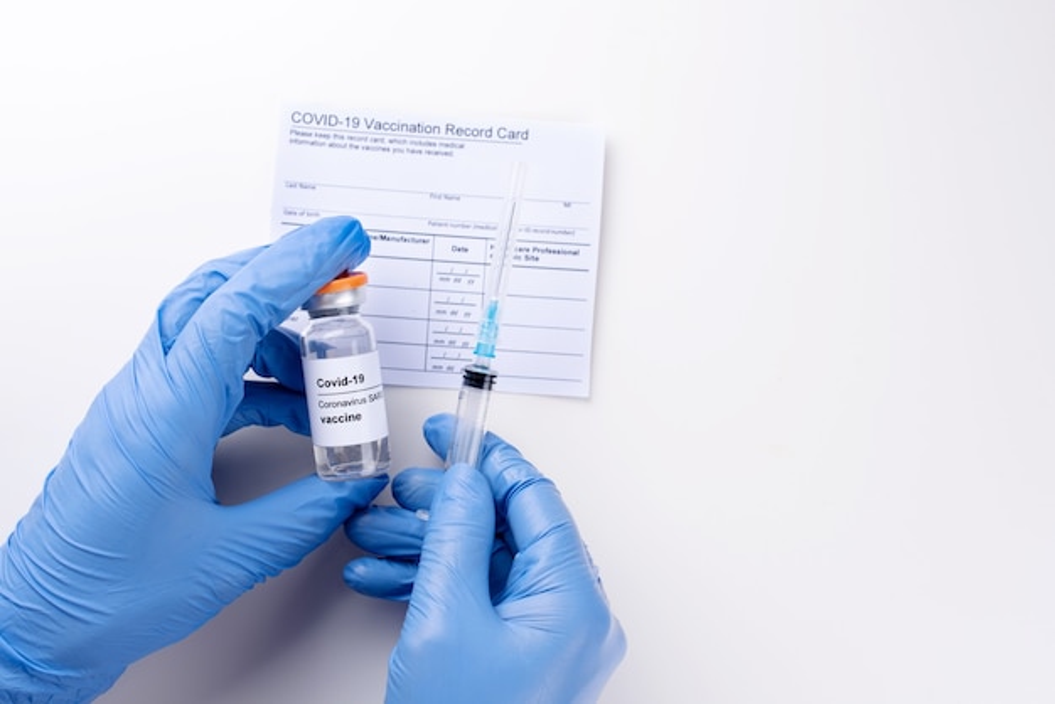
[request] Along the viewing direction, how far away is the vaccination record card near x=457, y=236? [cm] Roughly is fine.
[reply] Approx. 41 cm.
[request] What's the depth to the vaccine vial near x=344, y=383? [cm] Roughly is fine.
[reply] Approx. 37 cm.
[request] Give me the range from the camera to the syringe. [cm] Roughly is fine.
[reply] Approx. 38 cm.
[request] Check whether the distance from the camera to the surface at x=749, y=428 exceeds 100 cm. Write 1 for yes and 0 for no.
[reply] 0
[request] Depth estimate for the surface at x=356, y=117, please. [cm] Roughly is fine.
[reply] Approx. 41 cm.
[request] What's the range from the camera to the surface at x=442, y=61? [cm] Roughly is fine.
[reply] Approx. 42 cm.
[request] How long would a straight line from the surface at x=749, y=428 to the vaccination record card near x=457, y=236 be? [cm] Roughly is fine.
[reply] Approx. 11 cm.
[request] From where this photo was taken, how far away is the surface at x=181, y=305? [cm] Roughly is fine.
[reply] Approx. 38 cm.
